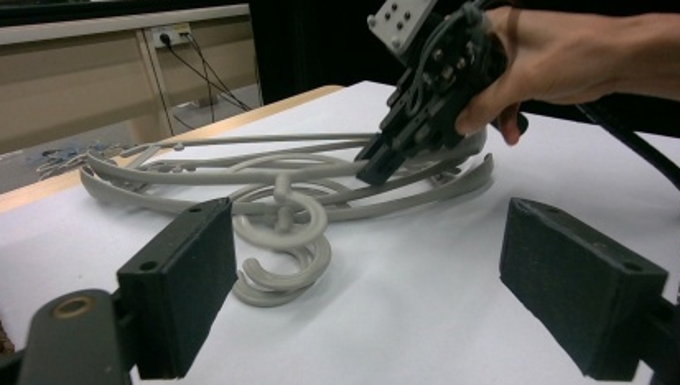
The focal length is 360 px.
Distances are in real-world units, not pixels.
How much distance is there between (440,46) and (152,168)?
0.989 feet

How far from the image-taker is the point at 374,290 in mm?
252

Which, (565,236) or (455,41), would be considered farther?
(455,41)

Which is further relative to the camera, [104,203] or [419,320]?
[104,203]

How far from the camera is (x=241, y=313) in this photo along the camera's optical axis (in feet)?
0.78

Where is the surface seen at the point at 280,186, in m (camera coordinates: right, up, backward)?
(-0.045, 0.004, -0.273)

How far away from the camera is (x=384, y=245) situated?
0.29 m

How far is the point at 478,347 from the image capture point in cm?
21.2

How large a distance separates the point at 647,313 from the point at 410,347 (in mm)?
164

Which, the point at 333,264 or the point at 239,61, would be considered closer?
the point at 333,264

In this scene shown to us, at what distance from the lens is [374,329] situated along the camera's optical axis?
22.4cm

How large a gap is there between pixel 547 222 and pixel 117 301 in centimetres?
9.2

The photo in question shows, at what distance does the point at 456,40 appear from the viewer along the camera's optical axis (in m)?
0.23

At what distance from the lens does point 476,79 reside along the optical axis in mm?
242

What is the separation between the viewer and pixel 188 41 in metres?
1.53

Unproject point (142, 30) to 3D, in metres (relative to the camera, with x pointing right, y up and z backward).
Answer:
(-0.784, 0.644, -1.396)

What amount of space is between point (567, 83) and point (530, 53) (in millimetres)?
31
